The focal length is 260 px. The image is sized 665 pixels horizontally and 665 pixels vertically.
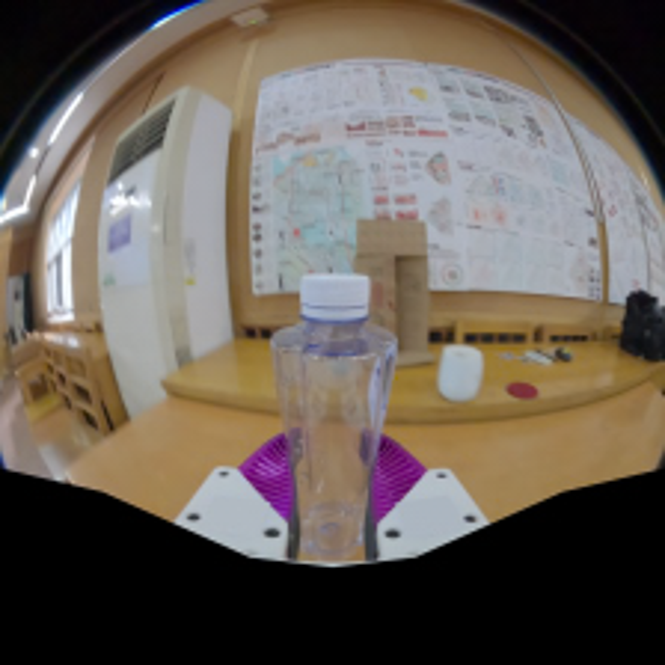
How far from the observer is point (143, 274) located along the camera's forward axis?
0.67 metres

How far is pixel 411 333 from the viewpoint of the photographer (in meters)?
0.79

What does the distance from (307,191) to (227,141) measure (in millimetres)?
475

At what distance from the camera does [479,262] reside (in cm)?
82.7

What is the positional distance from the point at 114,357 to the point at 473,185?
5.366 feet

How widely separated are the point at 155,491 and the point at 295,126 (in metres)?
1.27

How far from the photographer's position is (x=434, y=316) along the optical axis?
92.4 centimetres

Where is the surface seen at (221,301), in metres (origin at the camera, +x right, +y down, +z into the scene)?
(-0.442, -0.120, 0.959)

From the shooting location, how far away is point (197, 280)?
0.81 m

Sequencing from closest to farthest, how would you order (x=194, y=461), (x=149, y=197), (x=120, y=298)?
(x=194, y=461), (x=149, y=197), (x=120, y=298)

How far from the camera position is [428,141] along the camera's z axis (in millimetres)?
751

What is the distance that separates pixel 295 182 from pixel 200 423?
903 mm

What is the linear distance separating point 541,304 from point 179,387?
132.6cm

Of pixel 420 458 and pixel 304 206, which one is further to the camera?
pixel 304 206

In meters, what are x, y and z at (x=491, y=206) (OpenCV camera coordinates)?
(0.603, -0.477, 0.764)

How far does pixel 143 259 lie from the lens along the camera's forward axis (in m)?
0.66

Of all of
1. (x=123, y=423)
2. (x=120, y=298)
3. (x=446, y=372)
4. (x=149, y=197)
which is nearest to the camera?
(x=446, y=372)

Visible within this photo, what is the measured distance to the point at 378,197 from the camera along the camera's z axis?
0.85m

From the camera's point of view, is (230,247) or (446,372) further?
(230,247)

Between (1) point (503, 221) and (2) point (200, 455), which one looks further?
(1) point (503, 221)

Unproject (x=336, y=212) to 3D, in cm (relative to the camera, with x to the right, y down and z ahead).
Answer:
(1.5, -44.6, 90.1)

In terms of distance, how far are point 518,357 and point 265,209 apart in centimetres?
108.1

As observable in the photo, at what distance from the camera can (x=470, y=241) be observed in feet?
2.68
